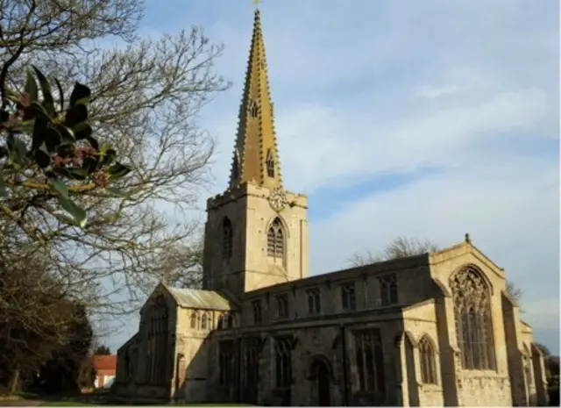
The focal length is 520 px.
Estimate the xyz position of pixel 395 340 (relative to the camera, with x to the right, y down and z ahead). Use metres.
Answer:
(4.97, 5.86, 22.56)

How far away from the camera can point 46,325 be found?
12.2 m

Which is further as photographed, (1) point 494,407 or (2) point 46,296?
(1) point 494,407

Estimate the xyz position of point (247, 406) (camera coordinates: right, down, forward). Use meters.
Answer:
(-1.63, 10.04, 25.95)

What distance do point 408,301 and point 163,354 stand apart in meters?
18.0

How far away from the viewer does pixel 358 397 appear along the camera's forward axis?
24.0 meters

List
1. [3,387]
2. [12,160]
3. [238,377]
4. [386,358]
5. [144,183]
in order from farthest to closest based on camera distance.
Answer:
[3,387] → [238,377] → [386,358] → [144,183] → [12,160]

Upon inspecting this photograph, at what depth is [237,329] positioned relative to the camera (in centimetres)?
3291

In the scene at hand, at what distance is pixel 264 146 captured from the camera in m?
41.3

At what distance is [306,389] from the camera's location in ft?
87.8

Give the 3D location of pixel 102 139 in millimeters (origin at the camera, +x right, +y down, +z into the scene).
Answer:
(-3540, -1294, 10438)

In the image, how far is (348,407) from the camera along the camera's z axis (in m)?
23.9

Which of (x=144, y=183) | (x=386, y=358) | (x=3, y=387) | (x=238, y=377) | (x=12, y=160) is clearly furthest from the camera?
(x=3, y=387)

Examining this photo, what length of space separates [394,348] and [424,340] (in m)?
1.61

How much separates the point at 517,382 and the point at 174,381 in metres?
19.7

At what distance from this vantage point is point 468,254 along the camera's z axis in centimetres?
2744

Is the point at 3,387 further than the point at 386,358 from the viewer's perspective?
Yes

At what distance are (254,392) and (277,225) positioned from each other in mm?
13675

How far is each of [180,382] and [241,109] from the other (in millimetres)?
21874

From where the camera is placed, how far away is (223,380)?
33312 mm

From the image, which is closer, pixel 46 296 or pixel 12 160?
pixel 12 160

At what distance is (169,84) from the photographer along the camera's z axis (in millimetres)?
11000

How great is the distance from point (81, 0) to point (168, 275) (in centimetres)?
561
